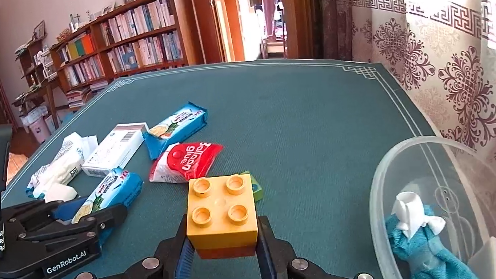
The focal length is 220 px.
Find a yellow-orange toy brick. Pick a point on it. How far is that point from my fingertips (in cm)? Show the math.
Where the fingertips would meet: pixel (225, 224), depth ≈ 12.9 cm
Yellow-orange toy brick: pixel (222, 212), depth ≈ 10.1 cm
Ahead = object depth − fingertip depth = 10.1 − 12.9 = -2.8 cm
Right of the fingertips ≈ -0.2 cm
Down from the fingertips ≈ -1.3 cm
Total distance = √(ahead² + right² + down²) = √((-2.8)² + (-0.2)² + (-1.3)²) = 3.1 cm
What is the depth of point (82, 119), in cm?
46.4
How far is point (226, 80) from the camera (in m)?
0.439
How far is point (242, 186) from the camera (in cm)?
10.5
